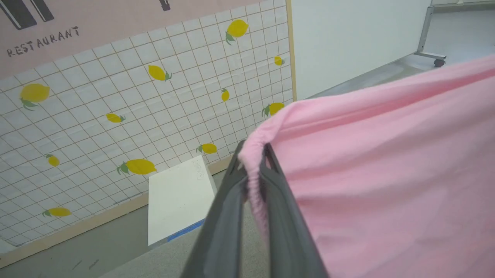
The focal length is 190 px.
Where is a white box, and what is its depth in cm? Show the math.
Location: (178, 197)
Edge pixels: (148, 213), (215, 185)
Span in pixels = sqrt((215 - 148)^2 + (213 - 185)^2) = 73 px
Actual span ≈ 23.8 cm
Depth = focal length * actual span / span in pixels = 190 * 23.8 / 73 = 61.9 cm
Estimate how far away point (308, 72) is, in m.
1.00
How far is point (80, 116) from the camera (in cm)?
54.4
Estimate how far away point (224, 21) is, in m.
0.57
